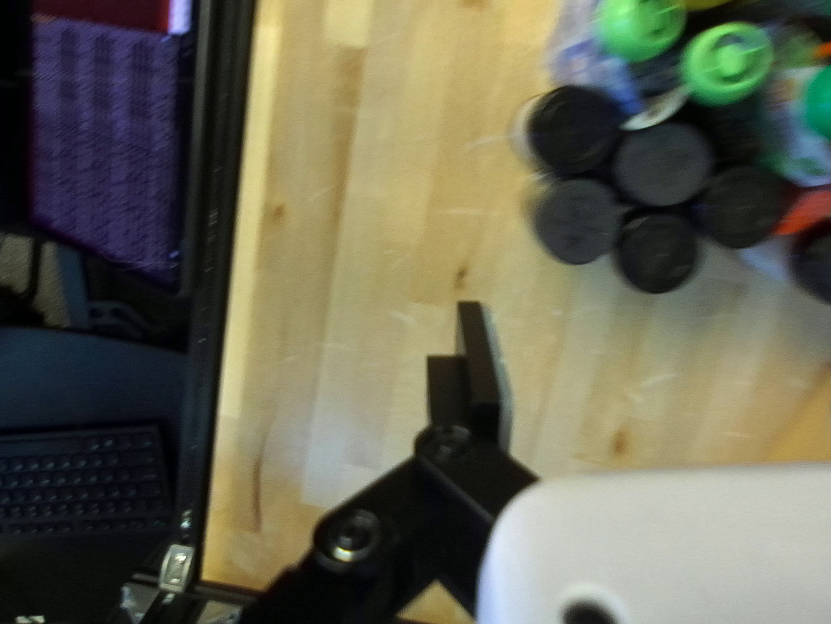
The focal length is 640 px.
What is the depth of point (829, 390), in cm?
45.1
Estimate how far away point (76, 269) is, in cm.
129.2
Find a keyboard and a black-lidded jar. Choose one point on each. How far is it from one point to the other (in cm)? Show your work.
Keyboard: pixel (37, 483), depth: about 75.1 cm
Black-lidded jar: pixel (657, 253), depth: about 33.5 cm
Difference in the image plane: about 60.9 cm
Depth difference = 75.1 - 33.5 = 41.6 cm
Total distance = sqrt(difference in the image plane^2 + depth difference^2) = sqrt(60.9^2 + 41.6^2) = 73.8 cm
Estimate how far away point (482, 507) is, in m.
0.101
